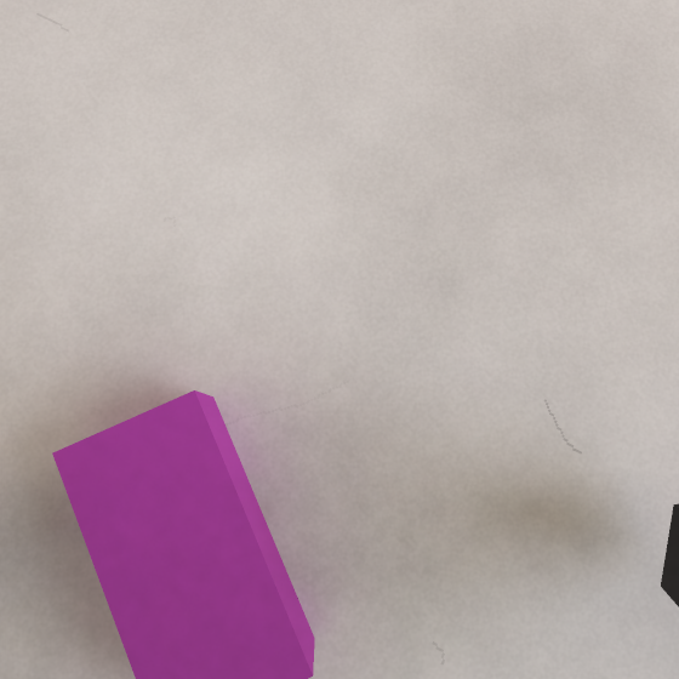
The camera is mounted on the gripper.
Tell which is farther away: the block at 184,548 or the point at 294,198. Answer in a sentence. Answer: Depth comparison of the block at 184,548 and the point at 294,198: the farther is the point at 294,198.
Please determine how far apart the block at 184,548 and the point at 443,251 are. Answer in a sentence. Answer: The actual distance between the block at 184,548 and the point at 443,251 is close to 6.7 cm.
I'd like the distance from the camera to the point at 560,455. Answer in a sentence. Answer: In this image, the depth of the point at 560,455 is roughly 10.0 cm.
From where this photo was taken, how far away is the point at 423,485? Answer in a sentence. Answer: The scene depth at the point at 423,485 is 9.8 cm.
